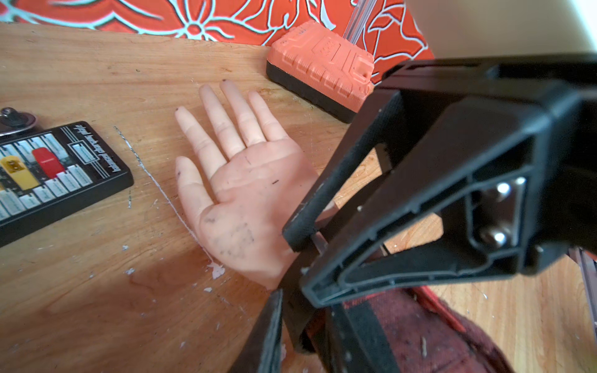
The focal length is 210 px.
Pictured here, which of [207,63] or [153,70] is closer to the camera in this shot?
[153,70]

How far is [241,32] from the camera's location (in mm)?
453

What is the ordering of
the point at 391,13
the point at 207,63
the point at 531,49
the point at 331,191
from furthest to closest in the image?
the point at 391,13, the point at 207,63, the point at 331,191, the point at 531,49

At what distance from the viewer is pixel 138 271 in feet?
0.495

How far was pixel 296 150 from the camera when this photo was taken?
0.596 feet

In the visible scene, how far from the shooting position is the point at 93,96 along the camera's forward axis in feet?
0.738

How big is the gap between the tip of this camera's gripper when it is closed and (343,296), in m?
0.021

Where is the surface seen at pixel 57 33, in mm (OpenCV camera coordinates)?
(-304, -170, 258)

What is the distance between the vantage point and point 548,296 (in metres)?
0.310

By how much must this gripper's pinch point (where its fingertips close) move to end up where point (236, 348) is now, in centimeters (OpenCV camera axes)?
(-4.6, 6.0, 5.1)

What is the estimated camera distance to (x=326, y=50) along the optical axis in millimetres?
431

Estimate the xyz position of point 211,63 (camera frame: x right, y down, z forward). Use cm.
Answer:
(-15.1, -18.3, 34.9)

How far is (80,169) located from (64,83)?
13.5 centimetres

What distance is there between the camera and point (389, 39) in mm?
605

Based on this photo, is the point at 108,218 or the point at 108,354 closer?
the point at 108,354

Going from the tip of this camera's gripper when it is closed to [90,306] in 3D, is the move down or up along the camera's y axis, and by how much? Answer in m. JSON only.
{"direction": "down", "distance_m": 0.024}

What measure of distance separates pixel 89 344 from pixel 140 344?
0.084 feet

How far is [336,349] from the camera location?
0.206ft

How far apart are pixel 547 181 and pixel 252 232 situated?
0.138 meters

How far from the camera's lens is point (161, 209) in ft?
0.595

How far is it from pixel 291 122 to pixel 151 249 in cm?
24.0

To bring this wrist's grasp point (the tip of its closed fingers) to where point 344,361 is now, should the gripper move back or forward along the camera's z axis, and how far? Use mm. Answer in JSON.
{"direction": "back", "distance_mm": 37}

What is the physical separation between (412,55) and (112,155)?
68.5 cm

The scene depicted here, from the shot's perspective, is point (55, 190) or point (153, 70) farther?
point (153, 70)

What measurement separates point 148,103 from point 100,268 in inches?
7.10

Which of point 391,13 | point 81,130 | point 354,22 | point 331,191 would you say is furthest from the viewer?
point 354,22

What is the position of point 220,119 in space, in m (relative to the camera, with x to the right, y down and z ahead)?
(-0.073, -0.051, 0.188)
